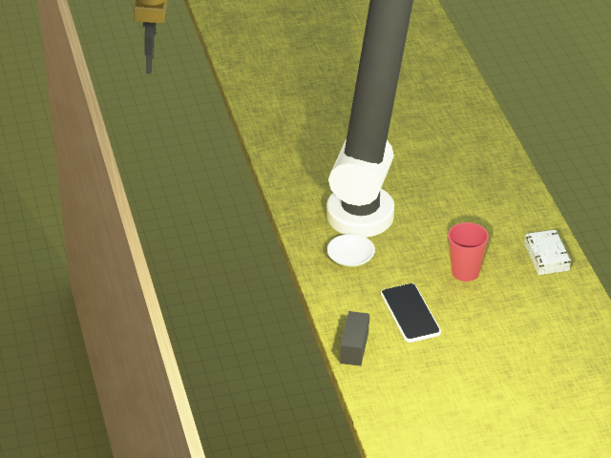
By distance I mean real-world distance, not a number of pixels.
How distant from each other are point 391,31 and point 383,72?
0.313 feet

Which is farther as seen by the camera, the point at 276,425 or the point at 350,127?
the point at 276,425

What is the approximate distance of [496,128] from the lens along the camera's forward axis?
12.880ft

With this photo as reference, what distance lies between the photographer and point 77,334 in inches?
187.72

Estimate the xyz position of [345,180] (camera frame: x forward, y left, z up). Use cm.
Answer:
(358.6, -7.6, 9.2)

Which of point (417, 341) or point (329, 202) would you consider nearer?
point (417, 341)

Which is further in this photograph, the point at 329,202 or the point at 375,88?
the point at 329,202

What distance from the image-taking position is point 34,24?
5830 mm

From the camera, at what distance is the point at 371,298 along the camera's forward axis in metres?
3.53

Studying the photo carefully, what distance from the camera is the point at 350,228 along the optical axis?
364.3 centimetres

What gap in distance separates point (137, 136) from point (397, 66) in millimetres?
2071

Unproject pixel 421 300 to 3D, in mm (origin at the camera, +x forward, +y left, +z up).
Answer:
(3510, -217, -133)

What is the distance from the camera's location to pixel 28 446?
4.47m

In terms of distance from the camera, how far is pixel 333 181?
3.60 metres

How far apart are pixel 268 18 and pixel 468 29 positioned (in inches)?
66.23

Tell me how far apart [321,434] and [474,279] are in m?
1.06

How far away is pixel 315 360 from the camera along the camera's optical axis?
4.70m
